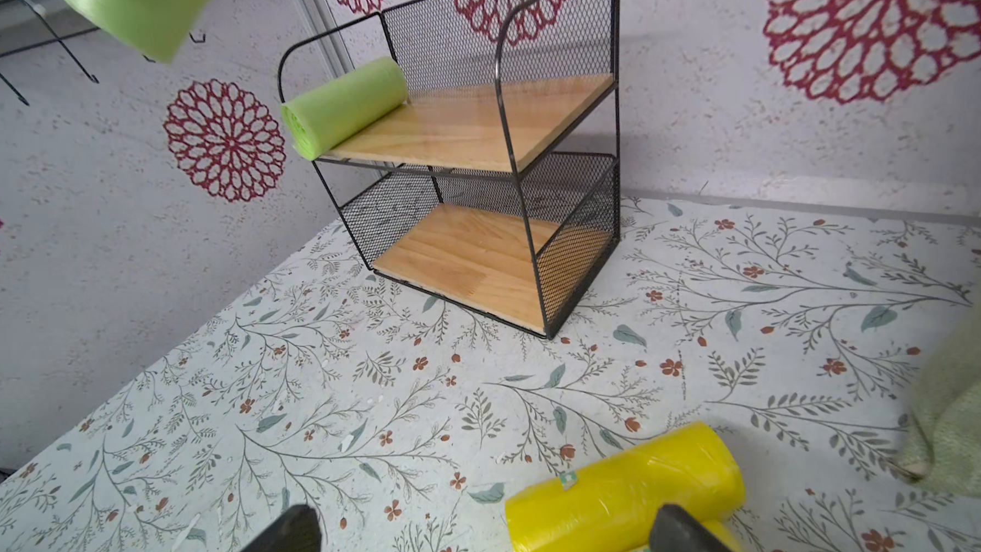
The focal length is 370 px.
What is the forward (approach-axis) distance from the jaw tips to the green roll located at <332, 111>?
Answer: 36.8 cm
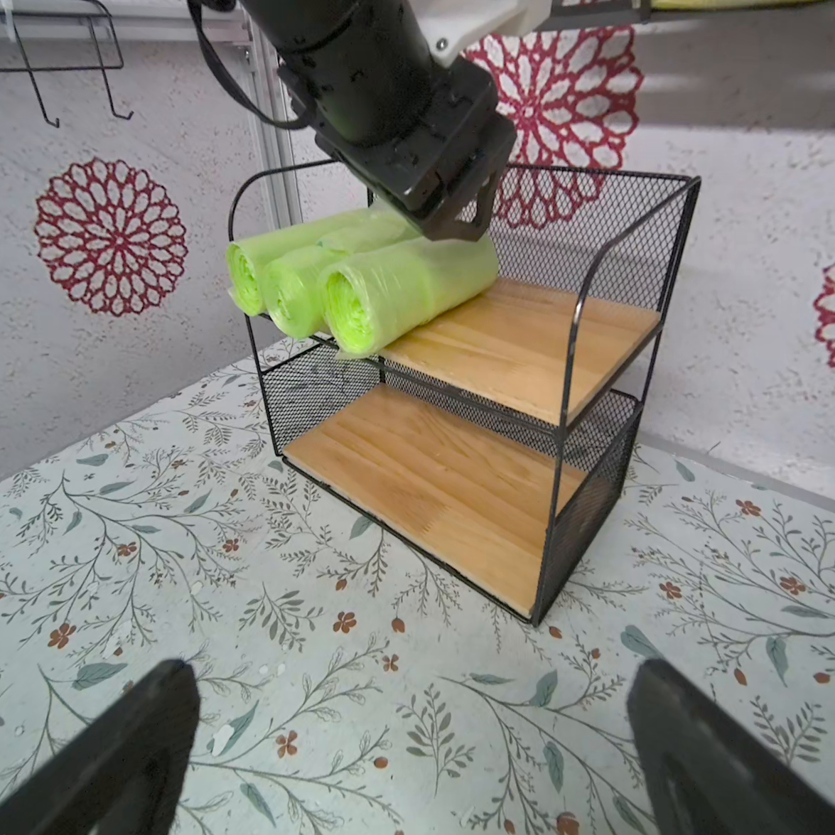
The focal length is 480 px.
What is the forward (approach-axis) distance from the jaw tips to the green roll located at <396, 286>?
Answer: 24.2 cm
